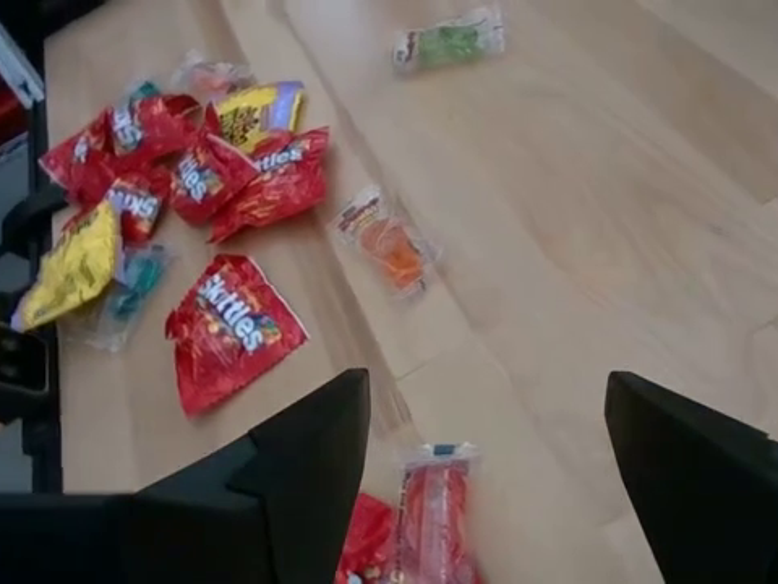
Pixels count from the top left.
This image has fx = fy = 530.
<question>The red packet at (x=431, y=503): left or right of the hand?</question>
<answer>Left</answer>
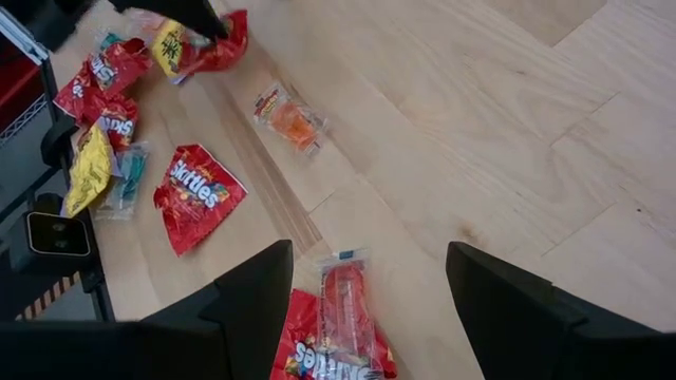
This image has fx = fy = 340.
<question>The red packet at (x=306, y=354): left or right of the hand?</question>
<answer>Left</answer>
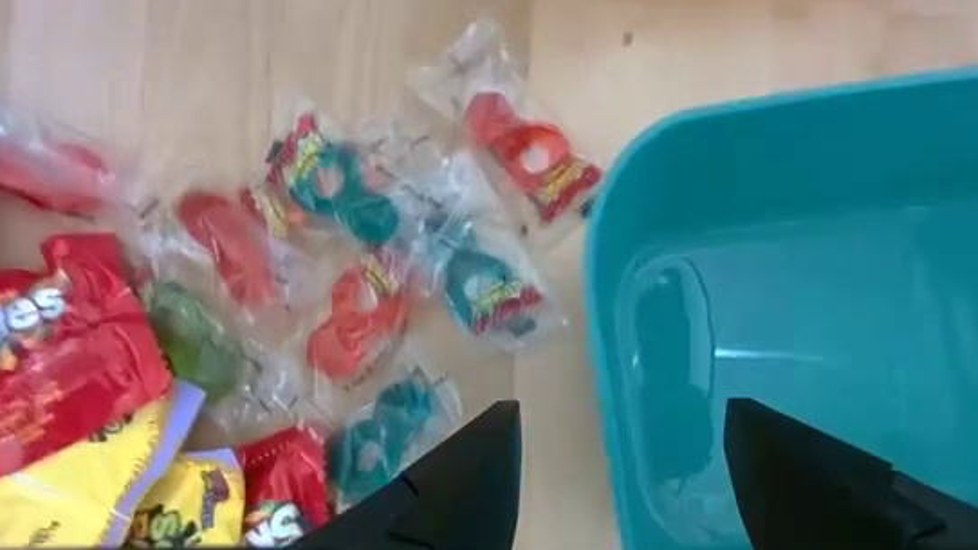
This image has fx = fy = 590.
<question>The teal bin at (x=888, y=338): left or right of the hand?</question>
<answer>Right</answer>
